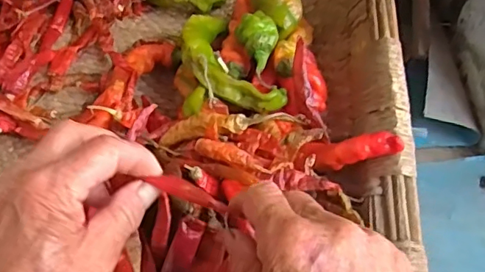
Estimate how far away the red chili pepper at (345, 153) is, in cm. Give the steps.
Edges: (299, 158), (403, 141)
Physical size ≈ 7.3 cm
Size in the image = √((403 - 299)² + (158 - 141)²) = 105 px
Focal length ≈ 520 px
Depth = focal length · physical size / size in the image = 520 · 7.3 / 105 = 36.2 cm
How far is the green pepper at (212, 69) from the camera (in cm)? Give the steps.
Edges: (190, 16), (271, 112)
Physical size ≈ 10.5 cm
Size in the image = √((271 - 190)² + (112 - 16)²) = 126 px
Depth = focal length · physical size / size in the image = 520 · 10.5 / 126 = 43.3 cm
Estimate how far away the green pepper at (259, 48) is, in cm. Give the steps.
Edges: (238, 24), (270, 87)
Physical size ≈ 5.9 cm
Size in the image = √((270 - 238)² + (87 - 24)²) = 71 px
Depth = focal length · physical size / size in the image = 520 · 5.9 / 71 = 43.2 cm
